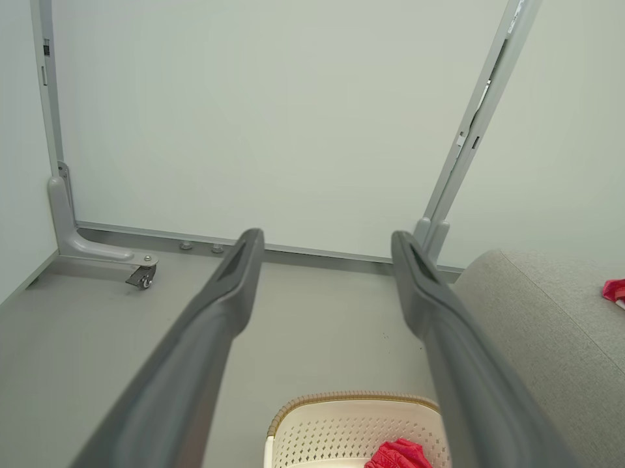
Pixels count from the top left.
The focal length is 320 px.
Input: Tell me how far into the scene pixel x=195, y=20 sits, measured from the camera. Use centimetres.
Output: Around 63.7 cm.
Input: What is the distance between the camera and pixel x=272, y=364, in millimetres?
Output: That's 679 mm.
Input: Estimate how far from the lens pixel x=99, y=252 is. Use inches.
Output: Its depth is about 28.7 in.
